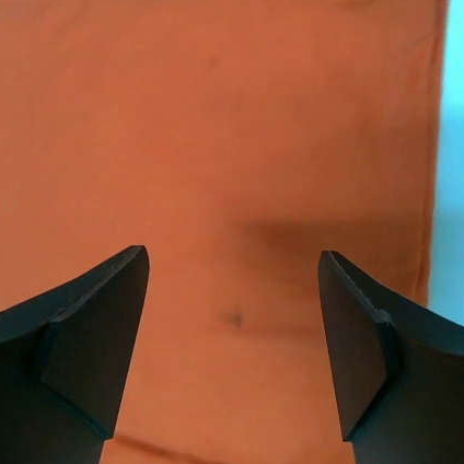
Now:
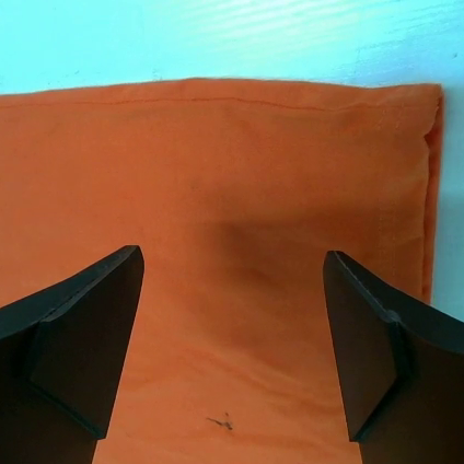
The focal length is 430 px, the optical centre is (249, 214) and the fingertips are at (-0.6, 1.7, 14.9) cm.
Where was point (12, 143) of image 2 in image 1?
[37, 35]
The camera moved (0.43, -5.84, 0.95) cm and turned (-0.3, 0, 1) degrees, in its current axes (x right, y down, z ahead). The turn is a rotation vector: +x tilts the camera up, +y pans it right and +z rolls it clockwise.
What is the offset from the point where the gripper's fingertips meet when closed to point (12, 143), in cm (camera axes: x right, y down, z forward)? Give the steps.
In image 1: (37, 35)
Lens distortion: small
With the camera's turn undone = (37, 35) rotated by (0.3, 0, -1) degrees = (33, 36)
Disparity in y = 36 − 143 = -107 px
Pixels from centre = 36 − 214 = -178 px
Depth = (focal length × move down − pixels from centre × move ahead) ÷ disparity = (430 × (-5.84) − (-178) × 0.95) ÷ (-107) = (-2511.2 − (-169.1)) ÷ (-107) = -2342.1 ÷ (-107) = 21.9 cm
Right of the camera = (x − centre x) × depth ÷ focal length = (12 − 249) × 21.9 ÷ 430 = -12.1 cm
Down from the camera = (y − centre y) × depth ÷ focal length = (143 − 214) × 21.9 ÷ 430 = -3.6 cm
Offset = (right, down, depth) − fingertips = (-12.1, -3.6, 21.9) − (-0.6, 1.7, 14.9) = (-11.5, -5.3, 7.0) cm
Between the fingers? no
